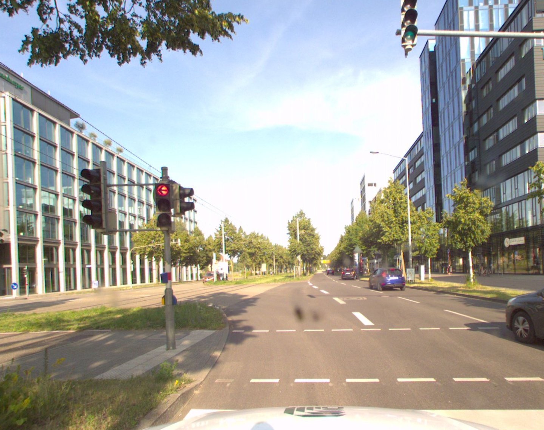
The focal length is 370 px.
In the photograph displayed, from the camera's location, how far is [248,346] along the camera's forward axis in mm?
7109

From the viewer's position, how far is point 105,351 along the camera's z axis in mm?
6971

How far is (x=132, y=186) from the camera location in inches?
292

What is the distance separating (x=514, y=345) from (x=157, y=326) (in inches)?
325

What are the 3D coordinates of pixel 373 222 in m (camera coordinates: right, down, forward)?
(10.99, 0.89, 38.51)

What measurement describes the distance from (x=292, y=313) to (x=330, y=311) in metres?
1.36

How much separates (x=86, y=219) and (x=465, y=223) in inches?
744

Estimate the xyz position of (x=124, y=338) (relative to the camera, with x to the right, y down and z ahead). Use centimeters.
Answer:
(-330, 278, 832)

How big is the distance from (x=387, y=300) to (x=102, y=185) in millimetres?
12418

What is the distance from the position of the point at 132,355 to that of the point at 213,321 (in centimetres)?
346

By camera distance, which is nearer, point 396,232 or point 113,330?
point 113,330

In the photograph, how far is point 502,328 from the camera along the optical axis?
25.4 ft

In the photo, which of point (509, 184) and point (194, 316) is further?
point (509, 184)

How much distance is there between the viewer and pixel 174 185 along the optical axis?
7.81 metres

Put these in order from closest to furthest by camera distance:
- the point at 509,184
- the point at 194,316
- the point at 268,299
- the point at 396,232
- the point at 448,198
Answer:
the point at 194,316
the point at 268,299
the point at 448,198
the point at 396,232
the point at 509,184

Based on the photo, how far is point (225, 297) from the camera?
1933 centimetres

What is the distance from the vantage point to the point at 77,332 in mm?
9621

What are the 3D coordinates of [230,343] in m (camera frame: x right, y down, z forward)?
(-0.84, 2.62, 7.36)

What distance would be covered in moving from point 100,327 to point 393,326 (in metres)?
7.65

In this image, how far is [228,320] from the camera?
9.60m

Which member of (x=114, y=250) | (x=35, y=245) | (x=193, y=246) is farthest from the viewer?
(x=193, y=246)

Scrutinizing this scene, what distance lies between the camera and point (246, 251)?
69390 millimetres

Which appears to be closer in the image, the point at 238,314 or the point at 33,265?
the point at 238,314
